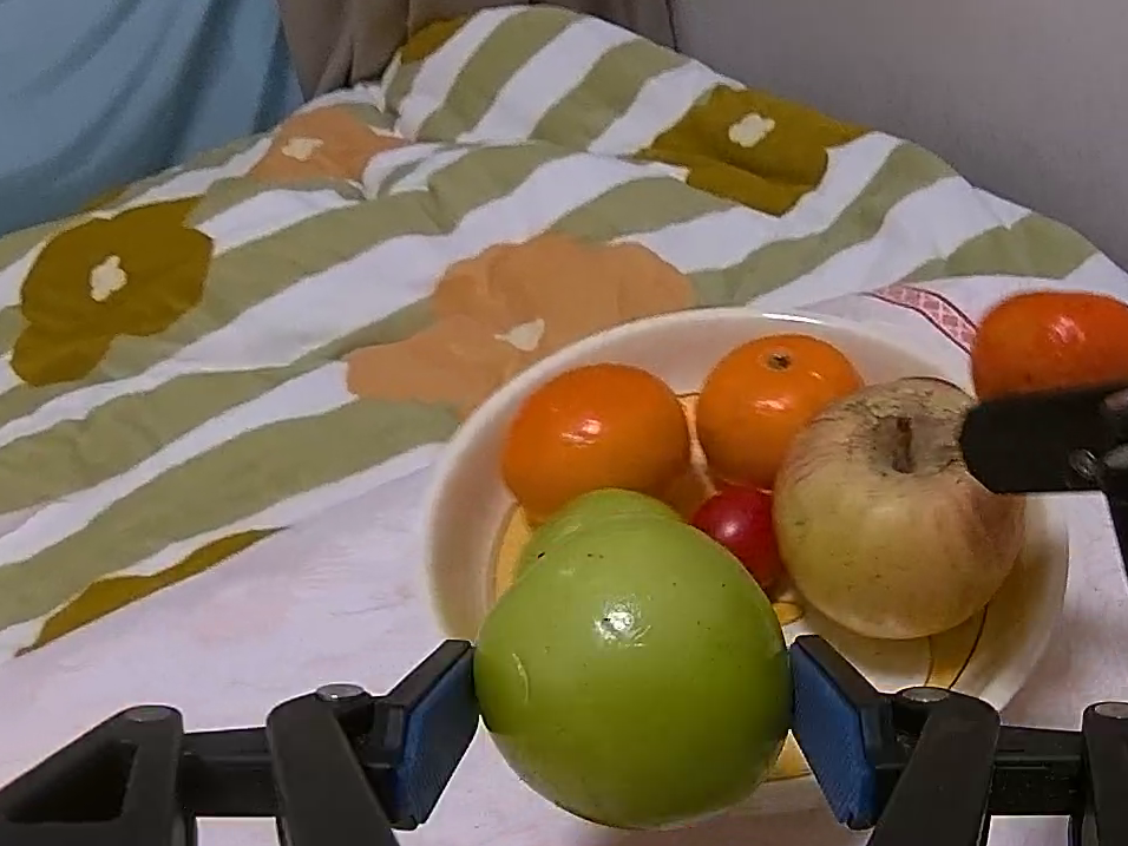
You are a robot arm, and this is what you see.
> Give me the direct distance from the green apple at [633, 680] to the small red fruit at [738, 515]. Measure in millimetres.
137
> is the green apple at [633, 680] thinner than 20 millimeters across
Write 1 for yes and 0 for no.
0
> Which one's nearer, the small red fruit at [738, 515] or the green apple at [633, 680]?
green apple
